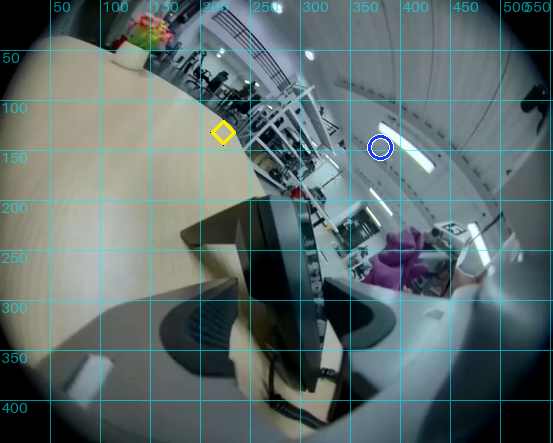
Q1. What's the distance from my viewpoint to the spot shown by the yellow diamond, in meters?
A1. 0.42

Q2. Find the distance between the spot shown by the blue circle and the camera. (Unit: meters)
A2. 2.44

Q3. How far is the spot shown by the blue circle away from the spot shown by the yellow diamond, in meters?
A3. 3.65

